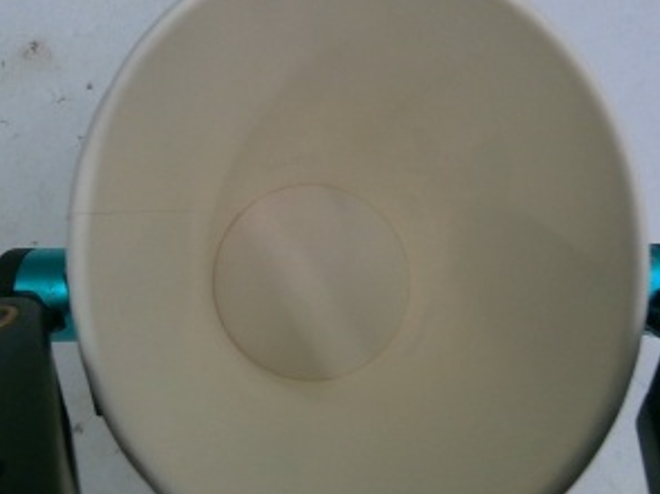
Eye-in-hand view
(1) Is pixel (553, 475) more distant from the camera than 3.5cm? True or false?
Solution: true
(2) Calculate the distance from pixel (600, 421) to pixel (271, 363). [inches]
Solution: 2.4in
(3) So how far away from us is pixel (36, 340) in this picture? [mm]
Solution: 59mm
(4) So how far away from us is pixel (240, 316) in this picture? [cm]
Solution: 10.5cm
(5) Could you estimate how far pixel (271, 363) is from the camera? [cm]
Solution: 10.7cm
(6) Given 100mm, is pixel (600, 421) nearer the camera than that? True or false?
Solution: true
